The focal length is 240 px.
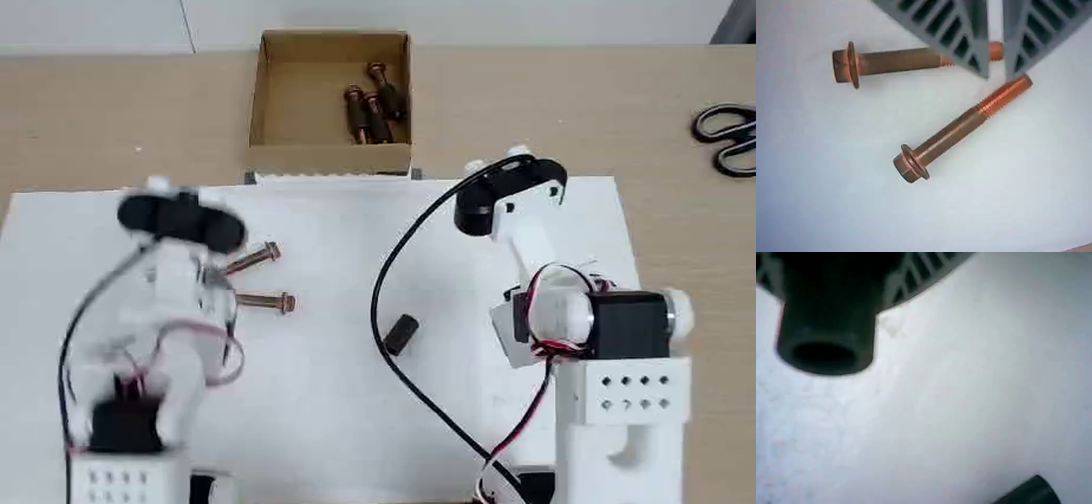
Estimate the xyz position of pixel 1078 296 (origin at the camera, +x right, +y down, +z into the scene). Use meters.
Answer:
(0.161, -0.088, 0.255)

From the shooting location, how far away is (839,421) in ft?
0.821

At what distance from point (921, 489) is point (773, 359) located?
20.6cm

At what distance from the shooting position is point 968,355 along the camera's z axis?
0.826ft

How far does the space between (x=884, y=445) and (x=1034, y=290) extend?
23.0 cm

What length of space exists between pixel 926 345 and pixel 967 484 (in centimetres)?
16.4

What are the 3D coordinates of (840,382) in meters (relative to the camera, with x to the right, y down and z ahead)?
(-0.092, 0.004, 0.245)

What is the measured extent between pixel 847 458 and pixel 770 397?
100mm

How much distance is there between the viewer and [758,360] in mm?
235

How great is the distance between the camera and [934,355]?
0.817 ft

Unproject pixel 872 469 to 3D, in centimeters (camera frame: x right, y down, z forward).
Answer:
(-6.3, 9.9, 26.0)

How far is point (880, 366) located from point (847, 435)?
0.270 feet

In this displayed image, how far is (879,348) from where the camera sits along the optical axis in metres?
0.244

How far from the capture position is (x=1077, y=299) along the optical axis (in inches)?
10.04

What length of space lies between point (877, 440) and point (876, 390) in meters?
0.055

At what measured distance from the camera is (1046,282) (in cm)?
25.0

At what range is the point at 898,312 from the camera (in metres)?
0.241

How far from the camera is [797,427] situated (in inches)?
9.74
